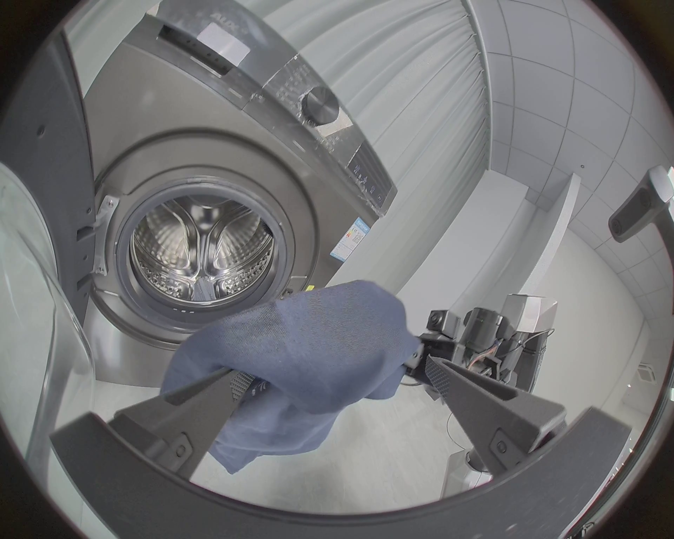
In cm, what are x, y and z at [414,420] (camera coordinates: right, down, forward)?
(54.5, 106.5, 98.7)

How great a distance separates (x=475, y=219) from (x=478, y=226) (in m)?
0.105

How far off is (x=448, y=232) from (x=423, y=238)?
71.1cm

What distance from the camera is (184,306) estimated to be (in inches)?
13.52

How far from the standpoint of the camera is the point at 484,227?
6.897ft

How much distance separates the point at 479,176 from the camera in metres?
2.188

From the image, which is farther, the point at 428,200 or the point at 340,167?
the point at 428,200

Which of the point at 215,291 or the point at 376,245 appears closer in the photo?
the point at 215,291

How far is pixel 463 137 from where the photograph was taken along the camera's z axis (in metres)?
1.304

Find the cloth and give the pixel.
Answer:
(309, 337)

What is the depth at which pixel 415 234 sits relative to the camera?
1.779 meters

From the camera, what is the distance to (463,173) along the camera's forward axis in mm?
1710

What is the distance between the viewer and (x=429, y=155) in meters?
1.191

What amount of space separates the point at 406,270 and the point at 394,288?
288mm

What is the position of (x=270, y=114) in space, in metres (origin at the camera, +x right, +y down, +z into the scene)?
(-0.089, -0.210, 0.192)

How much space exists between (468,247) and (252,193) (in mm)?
2731

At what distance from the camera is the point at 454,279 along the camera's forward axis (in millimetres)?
2187
